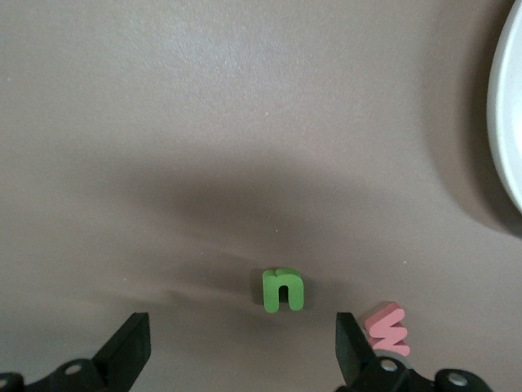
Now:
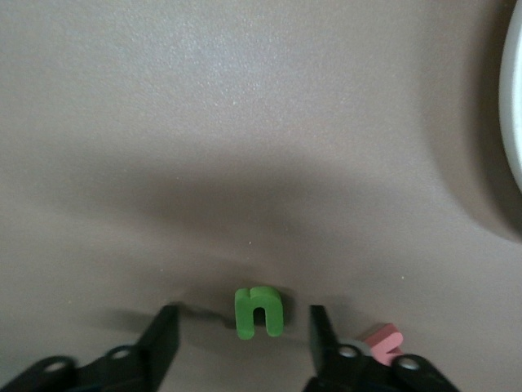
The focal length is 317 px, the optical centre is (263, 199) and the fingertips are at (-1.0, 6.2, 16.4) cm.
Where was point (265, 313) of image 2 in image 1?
[288, 291]
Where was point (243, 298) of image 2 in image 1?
[270, 277]
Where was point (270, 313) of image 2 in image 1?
[292, 290]
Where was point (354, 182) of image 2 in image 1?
[365, 181]
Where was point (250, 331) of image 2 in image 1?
[276, 305]
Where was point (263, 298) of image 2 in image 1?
[287, 277]
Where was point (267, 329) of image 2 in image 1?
[289, 304]
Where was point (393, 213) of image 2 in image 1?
[397, 207]
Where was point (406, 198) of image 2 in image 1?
[409, 194]
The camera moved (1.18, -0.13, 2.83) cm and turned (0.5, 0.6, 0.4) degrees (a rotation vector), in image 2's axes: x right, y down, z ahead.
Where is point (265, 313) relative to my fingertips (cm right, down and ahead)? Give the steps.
In image 1: (288, 291)
Lens distortion: small
With the camera's turn undone = (288, 291) rotated by (-0.5, -0.6, -0.4) degrees = (285, 294)
Disparity in x = 285 - 265 = 20 px
Pixels from centre = 285 - 263 = 22 px
Depth = (focal length · move right - pixels from centre · move ahead) / disparity = (317 · 1.18 - 22 · 2.83) / 20 = (374.06 - 62.26) / 20 = 311.8 / 20 = 15.6 cm
Right of the camera = (x - centre x) · depth / focal length = (265 - 263) · 15.6 / 317 = 0.1 cm
Down from the camera = (y - centre y) · depth / focal length = (313 - 199) · 15.6 / 317 = 5.6 cm
Offset = (right, down, depth) - fingertips = (0.1, 5.6, 15.6) - (-1.0, 6.2, 16.4) = (1.1, -0.6, -0.8) cm
Would the fingertips close on that exact spot? yes
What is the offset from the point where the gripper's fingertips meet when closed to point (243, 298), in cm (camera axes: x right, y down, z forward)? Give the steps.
In image 1: (270, 277)
Lens distortion: small
With the camera's turn undone = (270, 277) rotated by (-0.5, -0.6, -0.4) degrees = (267, 280)
Disparity in x = 267 - 243 = 24 px
Pixels from centre = 267 - 263 = 4 px
Depth = (focal length · move right - pixels from centre · move ahead) / disparity = (317 · 1.18 - 4 · 2.83) / 24 = (374.06 - 11.32) / 24 = 362.74 / 24 = 15.1 cm
Right of the camera = (x - centre x) · depth / focal length = (243 - 263) · 15.1 / 317 = -1.0 cm
Down from the camera = (y - centre y) · depth / focal length = (298 - 199) · 15.1 / 317 = 4.7 cm
Offset = (right, down, depth) - fingertips = (-1.0, 4.7, 15.1) - (-1.0, 6.2, 16.4) = (0.0, -1.5, -1.3) cm
Would the fingertips close on that exact spot? maybe
